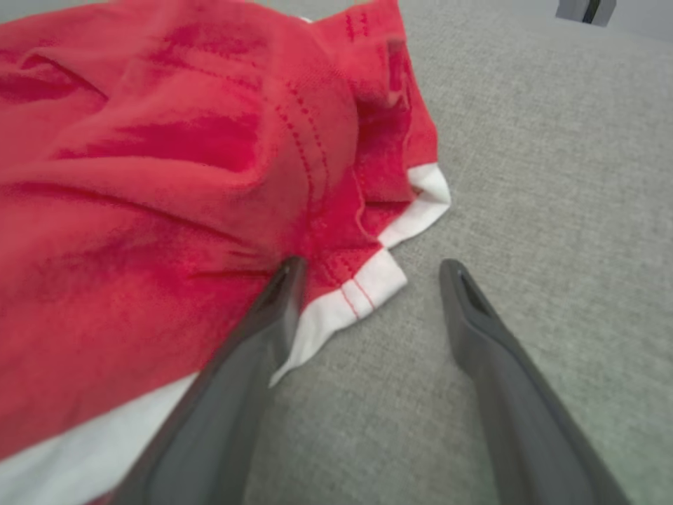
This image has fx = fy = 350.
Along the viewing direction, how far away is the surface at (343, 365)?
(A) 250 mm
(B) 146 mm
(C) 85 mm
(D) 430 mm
C
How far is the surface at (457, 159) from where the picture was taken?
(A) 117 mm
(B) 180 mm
A
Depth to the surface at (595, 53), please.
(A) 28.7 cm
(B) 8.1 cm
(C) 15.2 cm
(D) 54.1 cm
C
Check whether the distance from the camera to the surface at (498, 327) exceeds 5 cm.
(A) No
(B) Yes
B
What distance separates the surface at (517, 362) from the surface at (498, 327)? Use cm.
1.0 cm
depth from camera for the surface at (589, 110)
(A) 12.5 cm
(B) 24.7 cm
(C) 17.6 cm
A
